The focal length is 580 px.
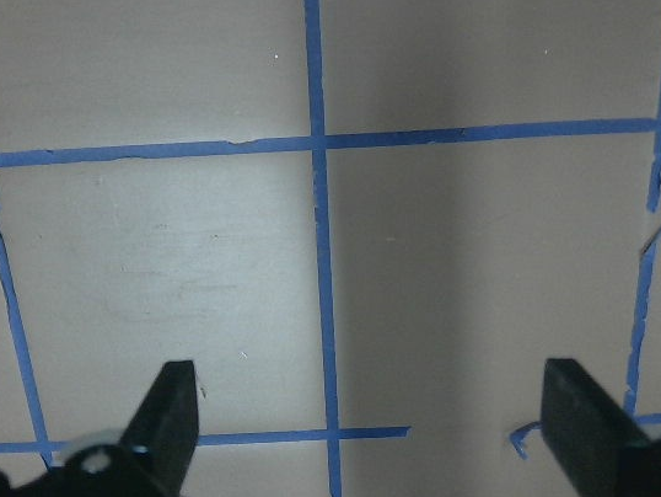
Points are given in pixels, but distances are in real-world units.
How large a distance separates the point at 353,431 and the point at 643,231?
27.0 centimetres

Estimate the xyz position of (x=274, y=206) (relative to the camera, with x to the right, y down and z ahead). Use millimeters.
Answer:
(-40, -31, 415)

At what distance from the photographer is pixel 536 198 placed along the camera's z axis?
1.353ft

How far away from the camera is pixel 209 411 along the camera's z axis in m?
0.469

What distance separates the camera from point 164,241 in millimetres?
423

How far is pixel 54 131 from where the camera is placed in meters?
0.397

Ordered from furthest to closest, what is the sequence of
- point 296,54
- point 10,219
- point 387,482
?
point 387,482 → point 10,219 → point 296,54

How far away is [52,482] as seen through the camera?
0.317 ft

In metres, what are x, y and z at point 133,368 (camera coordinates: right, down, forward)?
(-0.156, 0.095, 0.457)

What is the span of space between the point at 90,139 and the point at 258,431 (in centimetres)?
26.2

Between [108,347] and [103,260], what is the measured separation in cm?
7.3

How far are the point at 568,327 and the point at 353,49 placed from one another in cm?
26.4

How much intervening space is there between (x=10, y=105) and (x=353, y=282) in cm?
27.1

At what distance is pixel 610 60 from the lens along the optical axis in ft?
1.253

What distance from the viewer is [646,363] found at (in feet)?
1.492

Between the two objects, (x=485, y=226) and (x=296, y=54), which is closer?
(x=296, y=54)

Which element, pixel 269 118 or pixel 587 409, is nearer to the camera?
pixel 587 409

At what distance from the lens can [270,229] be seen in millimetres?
420

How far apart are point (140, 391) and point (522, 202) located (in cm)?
33.0

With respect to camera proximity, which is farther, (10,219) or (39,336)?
(39,336)

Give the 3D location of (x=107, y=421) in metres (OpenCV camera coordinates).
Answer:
(-0.182, 0.141, 0.472)

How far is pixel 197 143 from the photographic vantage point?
400mm

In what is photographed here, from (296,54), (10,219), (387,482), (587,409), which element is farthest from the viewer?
(387,482)
